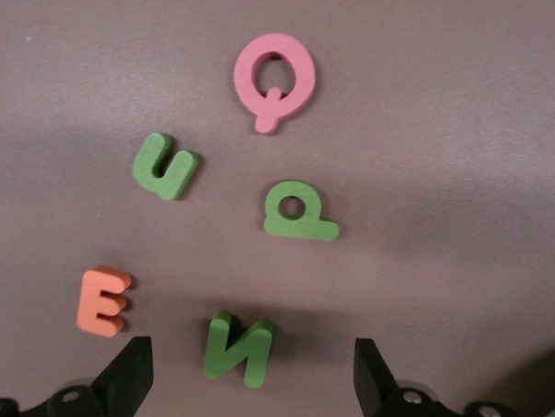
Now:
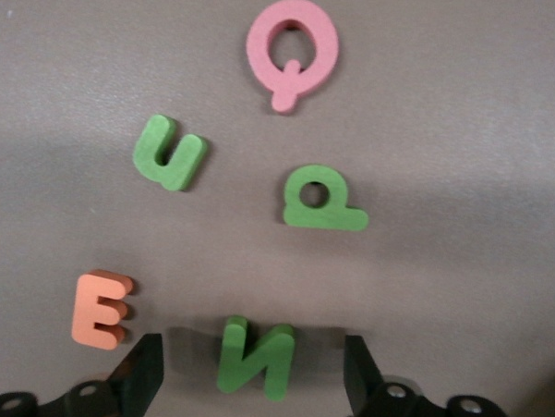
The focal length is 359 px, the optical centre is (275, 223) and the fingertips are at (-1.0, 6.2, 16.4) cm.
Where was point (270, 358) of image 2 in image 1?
[250, 350]
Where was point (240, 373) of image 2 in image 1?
[223, 362]
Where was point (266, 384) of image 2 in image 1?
[246, 372]
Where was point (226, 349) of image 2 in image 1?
[211, 341]
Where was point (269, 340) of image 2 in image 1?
[249, 334]
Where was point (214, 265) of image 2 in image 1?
[203, 266]
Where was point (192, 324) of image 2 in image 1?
[183, 316]
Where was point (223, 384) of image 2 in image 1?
[209, 371]
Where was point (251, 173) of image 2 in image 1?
[237, 185]
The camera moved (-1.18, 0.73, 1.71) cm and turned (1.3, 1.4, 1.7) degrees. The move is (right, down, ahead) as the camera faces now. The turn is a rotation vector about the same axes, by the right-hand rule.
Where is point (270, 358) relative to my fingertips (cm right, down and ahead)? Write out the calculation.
Match in image 1: (250, 350)
Lens distortion: small
With the camera's turn undone = (250, 350) rotated by (-1.3, -1.4, -1.7) degrees = (245, 360)
Shift in x = 245 - 270 = -25 px
Pixels from centre = 245 - 275 = -30 px
Depth = (focal length · move right - pixels from centre · move ahead) / shift = (359 · (-1.18) - (-30) · 1.71) / (-25) = (-423.62 - (-51.3)) / (-25) = -372.32 / (-25) = 14.9 cm
Right of the camera = (x - centre x) · depth / focal length = (270 - 275) · 14.9 / 359 = -0.2 cm
Down from the camera = (y - centre y) · depth / focal length = (358 - 223) · 14.9 / 359 = 5.6 cm
From the fingertips = (right, down, depth) - fingertips = (-0.2, 5.6, 14.9) - (-1.0, 6.2, 16.4) = (0.8, -0.6, -1.5) cm
Between the fingers? yes
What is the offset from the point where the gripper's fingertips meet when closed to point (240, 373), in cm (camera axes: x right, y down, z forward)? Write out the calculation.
Match in image 1: (223, 362)
Lens distortion: small
With the camera's turn undone = (223, 362) rotated by (-1.3, -1.4, -1.7) degrees = (218, 374)
Shift in x = 218 - 240 = -22 px
Pixels from centre = 218 - 275 = -57 px
Depth = (focal length · move right - pixels from centre · move ahead) / shift = (359 · (-1.18) - (-57) · 1.71) / (-22) = (-423.62 - (-97.47)) / (-22) = -326.15 / (-22) = 14.8 cm
Right of the camera = (x - centre x) · depth / focal length = (240 - 275) · 14.8 / 359 = -1.4 cm
Down from the camera = (y - centre y) · depth / focal length = (373 - 223) · 14.8 / 359 = 6.2 cm
From the fingertips = (right, down, depth) - fingertips = (-1.4, 6.2, 14.8) - (-1.0, 6.2, 16.4) = (-0.4, 0.0, -1.6) cm
Between the fingers? yes
